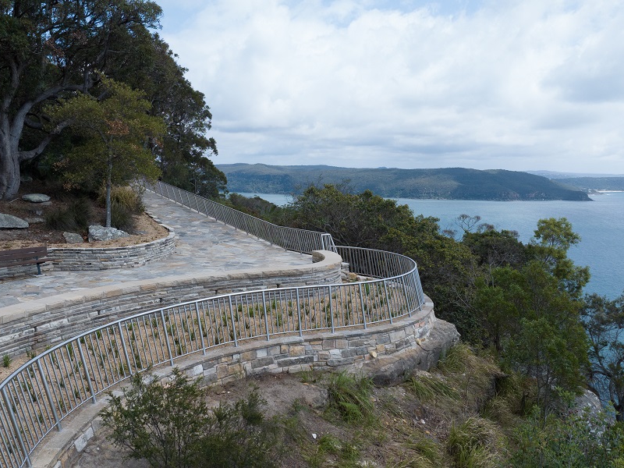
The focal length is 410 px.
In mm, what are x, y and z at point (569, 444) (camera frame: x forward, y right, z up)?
(4245, 2608, -2139)

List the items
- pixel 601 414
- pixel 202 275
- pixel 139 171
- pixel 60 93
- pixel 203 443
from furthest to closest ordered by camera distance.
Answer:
pixel 60 93
pixel 139 171
pixel 202 275
pixel 601 414
pixel 203 443

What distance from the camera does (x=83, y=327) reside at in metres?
6.81

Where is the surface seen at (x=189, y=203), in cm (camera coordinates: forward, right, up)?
(2164, -655, 163)

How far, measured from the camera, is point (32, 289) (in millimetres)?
8213

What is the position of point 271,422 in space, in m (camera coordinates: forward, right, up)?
(4.59, -0.45, -2.11)

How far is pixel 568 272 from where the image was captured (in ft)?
64.9

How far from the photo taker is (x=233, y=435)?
3854mm

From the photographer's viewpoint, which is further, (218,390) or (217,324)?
(217,324)

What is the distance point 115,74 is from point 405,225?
1388cm

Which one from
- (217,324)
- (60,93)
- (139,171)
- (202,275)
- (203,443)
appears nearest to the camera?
(203,443)

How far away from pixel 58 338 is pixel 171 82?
2044 cm

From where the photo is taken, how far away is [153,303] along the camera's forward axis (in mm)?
7794

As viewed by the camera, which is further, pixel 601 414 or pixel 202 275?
pixel 202 275

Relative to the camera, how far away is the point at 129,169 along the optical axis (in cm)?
1331

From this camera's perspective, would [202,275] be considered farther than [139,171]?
No

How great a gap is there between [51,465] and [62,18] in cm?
1501

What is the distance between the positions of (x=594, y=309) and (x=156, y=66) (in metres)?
27.2

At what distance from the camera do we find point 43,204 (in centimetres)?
1388

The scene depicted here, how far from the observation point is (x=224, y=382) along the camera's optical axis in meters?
6.07

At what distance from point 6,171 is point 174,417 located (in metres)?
14.0

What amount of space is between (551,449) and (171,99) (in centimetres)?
2961

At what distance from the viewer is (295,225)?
20.3m
